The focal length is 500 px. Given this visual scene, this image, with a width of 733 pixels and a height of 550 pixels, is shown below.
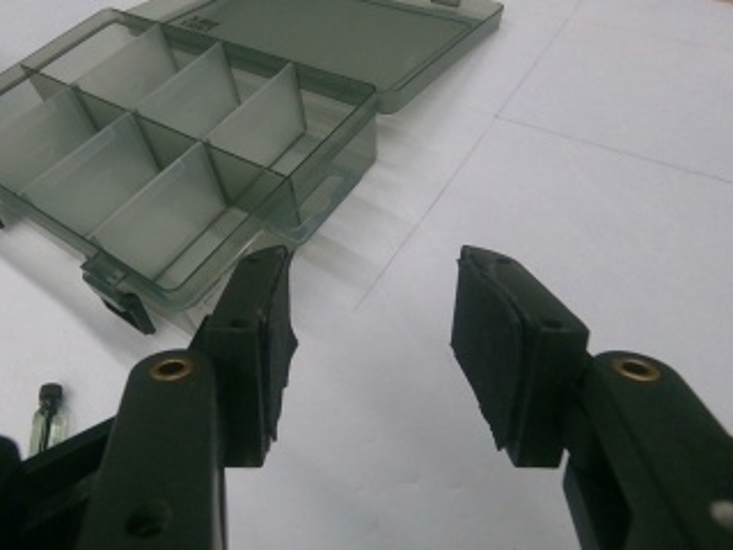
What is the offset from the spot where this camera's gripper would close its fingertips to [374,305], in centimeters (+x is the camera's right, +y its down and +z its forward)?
(0.2, 0.6, 9.1)

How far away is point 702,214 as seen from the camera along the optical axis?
220 mm

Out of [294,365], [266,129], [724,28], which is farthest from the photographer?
[724,28]

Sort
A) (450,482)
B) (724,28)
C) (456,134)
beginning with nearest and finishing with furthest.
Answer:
(450,482) < (456,134) < (724,28)

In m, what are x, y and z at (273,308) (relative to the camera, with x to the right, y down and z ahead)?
(-0.016, 0.006, 0.082)

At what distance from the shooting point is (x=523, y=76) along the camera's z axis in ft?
0.931

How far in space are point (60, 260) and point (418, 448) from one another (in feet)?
0.610

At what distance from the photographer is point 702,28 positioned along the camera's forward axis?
0.976ft

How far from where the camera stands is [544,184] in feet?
0.771

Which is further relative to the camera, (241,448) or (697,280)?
(697,280)

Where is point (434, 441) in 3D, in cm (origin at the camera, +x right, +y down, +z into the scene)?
(2.3, 5.6, 17.1)

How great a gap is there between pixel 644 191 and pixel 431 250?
3.95 inches

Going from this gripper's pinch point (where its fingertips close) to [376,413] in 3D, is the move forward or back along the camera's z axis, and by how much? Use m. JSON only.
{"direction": "forward", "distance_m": 0.065}

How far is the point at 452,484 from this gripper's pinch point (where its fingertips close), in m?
0.083

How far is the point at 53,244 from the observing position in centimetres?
23.4

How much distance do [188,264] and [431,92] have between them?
16.4cm

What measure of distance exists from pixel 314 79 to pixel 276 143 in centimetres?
3.7

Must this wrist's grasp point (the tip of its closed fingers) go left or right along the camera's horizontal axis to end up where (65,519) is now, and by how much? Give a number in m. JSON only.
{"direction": "left", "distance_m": 0.038}

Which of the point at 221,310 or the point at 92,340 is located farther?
the point at 92,340

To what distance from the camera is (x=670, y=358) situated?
184 mm

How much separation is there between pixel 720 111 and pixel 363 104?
181 millimetres

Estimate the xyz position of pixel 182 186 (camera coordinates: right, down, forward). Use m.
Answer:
(-0.079, -0.038, 0.207)

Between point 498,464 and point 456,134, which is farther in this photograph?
point 456,134

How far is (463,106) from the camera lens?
0.272 metres

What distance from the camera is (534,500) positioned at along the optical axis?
6.25 inches

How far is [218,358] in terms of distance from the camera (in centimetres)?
7.3

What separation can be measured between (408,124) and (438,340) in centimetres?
12.8
